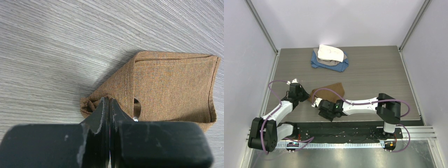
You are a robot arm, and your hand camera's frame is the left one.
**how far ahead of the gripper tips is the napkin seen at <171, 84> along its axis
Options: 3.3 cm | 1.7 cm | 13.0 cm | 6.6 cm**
6.6 cm

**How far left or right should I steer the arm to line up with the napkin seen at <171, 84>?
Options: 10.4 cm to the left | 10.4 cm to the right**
10.4 cm to the right

